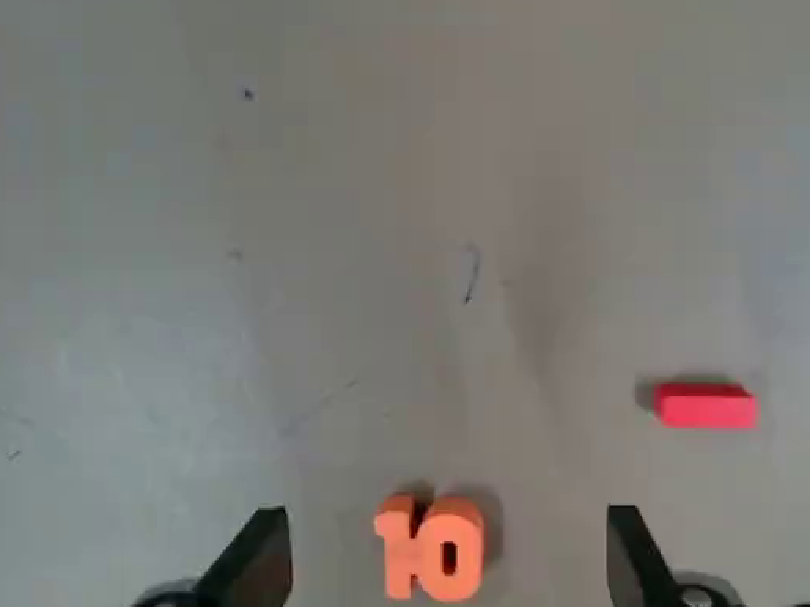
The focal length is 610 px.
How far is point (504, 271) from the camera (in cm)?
21.4
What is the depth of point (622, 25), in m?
0.20
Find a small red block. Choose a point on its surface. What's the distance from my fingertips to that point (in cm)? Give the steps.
Where the fingertips would meet: at (452, 518), depth ≈ 15.6 cm
Small red block: at (684, 404), depth ≈ 20.8 cm
Forward = object depth - fingertip depth = 20.8 - 15.6 = 5.2 cm
Right of the fingertips ≈ 7.7 cm
Down from the fingertips ≈ -2.0 cm
Total distance = √(forward² + right² + down²) = √(5.2² + 7.7² + (-2.0)²) = 9.5 cm
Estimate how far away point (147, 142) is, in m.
0.21
